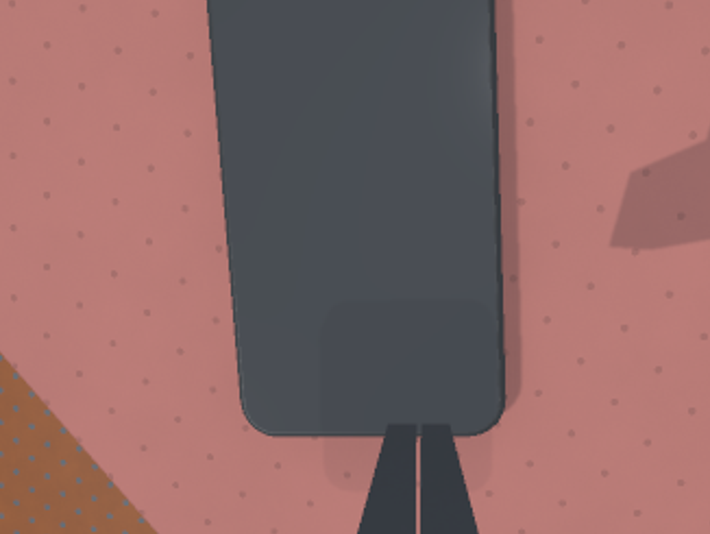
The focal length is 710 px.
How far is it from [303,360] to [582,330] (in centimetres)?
7.8

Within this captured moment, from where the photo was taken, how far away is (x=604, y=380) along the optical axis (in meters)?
0.191

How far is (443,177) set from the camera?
0.185 m

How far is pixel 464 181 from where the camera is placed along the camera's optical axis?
18.4 centimetres

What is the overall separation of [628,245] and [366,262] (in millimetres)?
71

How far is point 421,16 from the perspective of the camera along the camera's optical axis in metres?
0.182

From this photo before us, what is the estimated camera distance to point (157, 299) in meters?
0.214

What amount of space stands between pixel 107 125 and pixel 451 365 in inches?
4.69

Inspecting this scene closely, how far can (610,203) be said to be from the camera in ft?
0.608

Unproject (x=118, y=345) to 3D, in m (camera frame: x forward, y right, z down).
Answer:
(0.218, -0.070, 0.024)

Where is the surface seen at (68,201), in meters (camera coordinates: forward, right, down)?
(0.216, -0.083, -0.019)

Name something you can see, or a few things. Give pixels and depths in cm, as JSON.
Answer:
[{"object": "phone", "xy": [358, 149], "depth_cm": 18.9}]

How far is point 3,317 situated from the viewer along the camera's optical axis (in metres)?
0.225

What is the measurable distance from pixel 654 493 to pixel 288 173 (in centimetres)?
13.5

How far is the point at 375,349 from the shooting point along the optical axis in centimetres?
19.4
